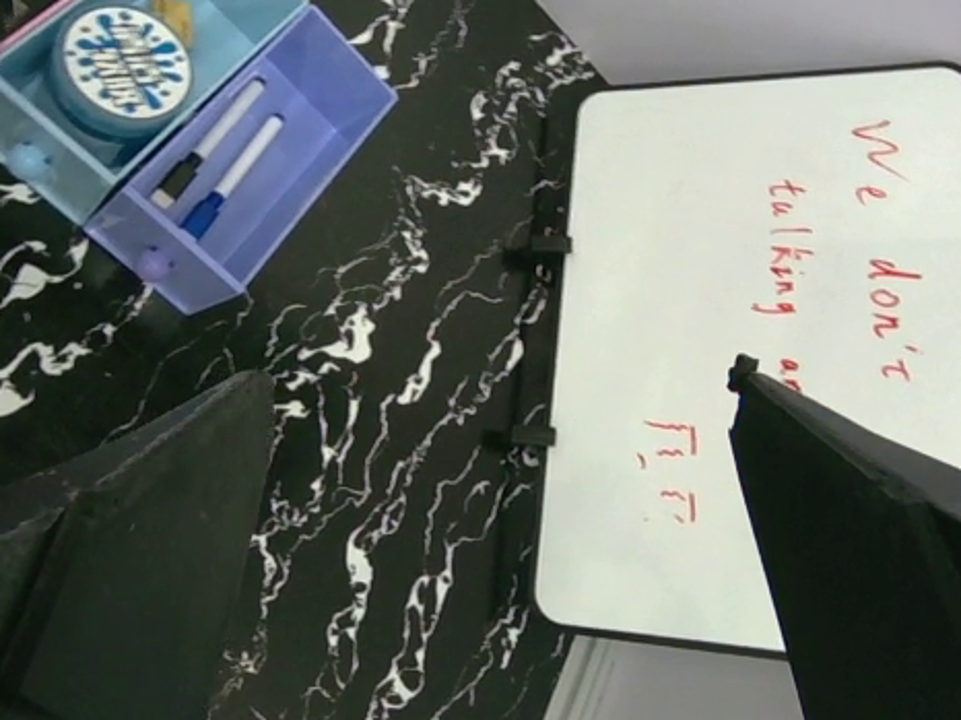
The blue bin at (328, 97) lies roughly 41.5 centimeters from the fingertips.
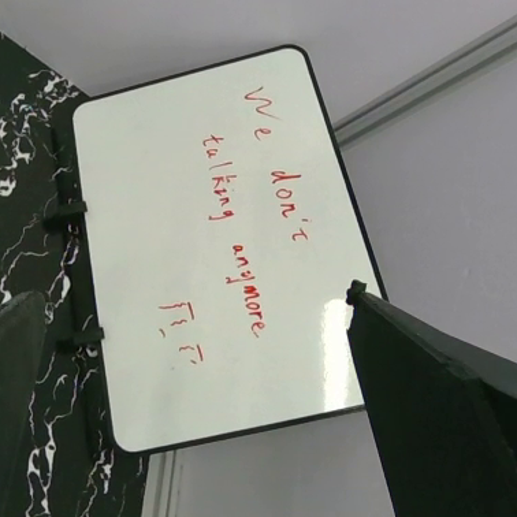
The whiteboard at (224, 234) lies roughly 43.0 centimeters from the fingertips.
